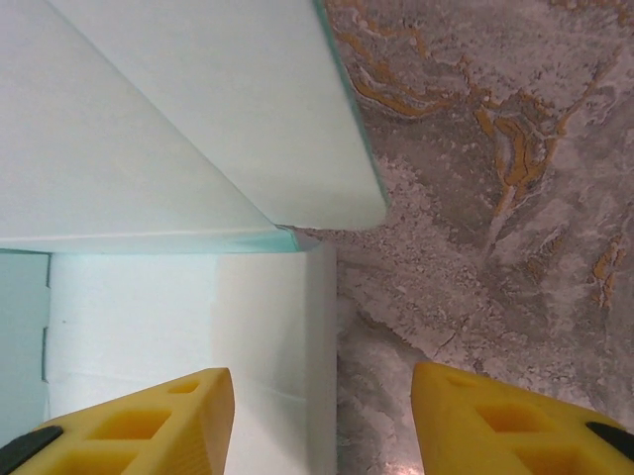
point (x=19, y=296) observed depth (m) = 0.170
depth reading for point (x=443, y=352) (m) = 0.127
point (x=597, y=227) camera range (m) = 0.113
